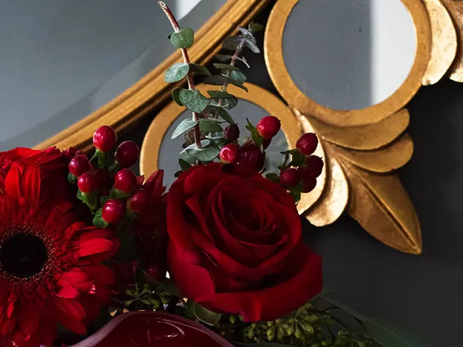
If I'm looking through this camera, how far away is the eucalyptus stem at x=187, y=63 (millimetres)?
661 mm
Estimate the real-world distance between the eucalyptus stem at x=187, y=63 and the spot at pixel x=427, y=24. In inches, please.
8.8 in
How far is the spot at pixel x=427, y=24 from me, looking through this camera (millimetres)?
807 mm
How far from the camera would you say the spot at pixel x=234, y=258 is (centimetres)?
58.1 cm
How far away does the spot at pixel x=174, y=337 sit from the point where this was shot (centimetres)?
61.4 cm
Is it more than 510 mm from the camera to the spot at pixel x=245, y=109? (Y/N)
Y
